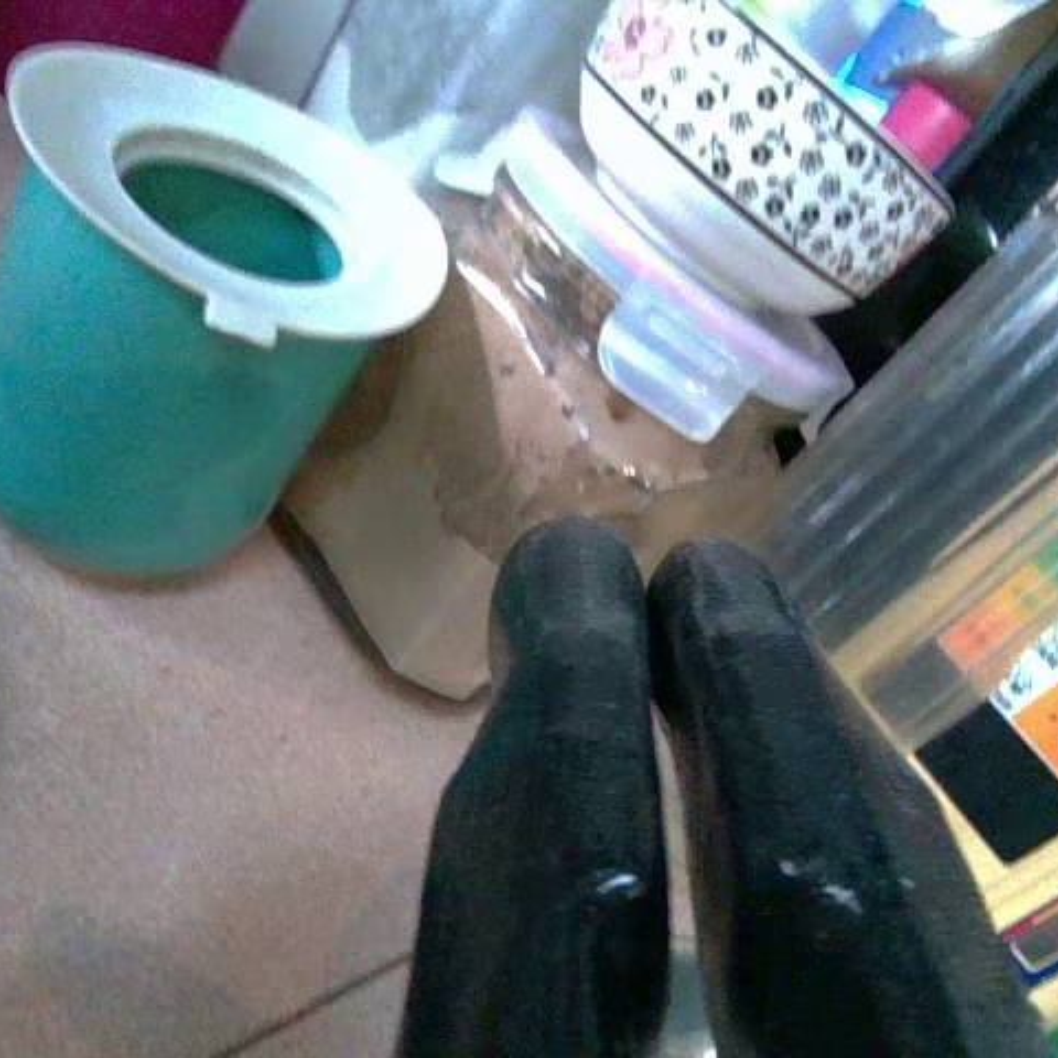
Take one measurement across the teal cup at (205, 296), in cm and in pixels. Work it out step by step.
Real span ≈ 12.1 cm
Edge pixels: (158, 576), (242, 87)
Apparent span = sqrt((242 - 158)^2 + (576 - 87)^2) = 496 px
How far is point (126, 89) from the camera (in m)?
0.19
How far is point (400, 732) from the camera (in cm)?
24.7
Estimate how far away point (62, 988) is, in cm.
15.7
